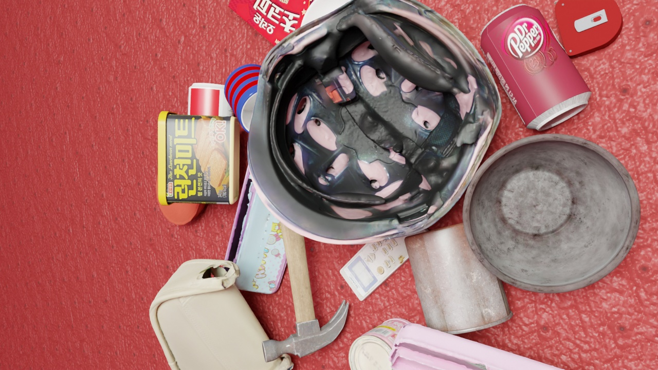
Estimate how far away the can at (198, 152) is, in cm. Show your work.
Endpoints: (198, 115), (198, 203)
Real size: about 12.6 cm
Size in the image = 203 - 115 = 88 px
Focal length: about 470 px
Depth = focal length * real size / size in the image = 470 * 12.6 / 88 = 67.3 cm
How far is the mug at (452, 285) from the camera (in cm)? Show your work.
Endpoints: (444, 228), (474, 331)
Real size: about 11.9 cm
Size in the image = sqrt((474 - 444)^2 + (331 - 228)^2) = 107 px
Depth = focal length * real size / size in the image = 470 * 11.9 / 107 = 52.3 cm
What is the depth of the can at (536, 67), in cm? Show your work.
Endpoints: (501, 12), (565, 120)
Real size: about 12.3 cm
Size in the image = sqrt((565 - 501)^2 + (120 - 12)^2) = 126 px
Depth = focal length * real size / size in the image = 470 * 12.3 / 126 = 45.9 cm
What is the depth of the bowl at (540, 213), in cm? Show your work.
Endpoints: (463, 213), (640, 213)
Real size: about 16.9 cm
Size in the image = 640 - 463 = 177 px
Depth = focal length * real size / size in the image = 470 * 16.9 / 177 = 44.9 cm
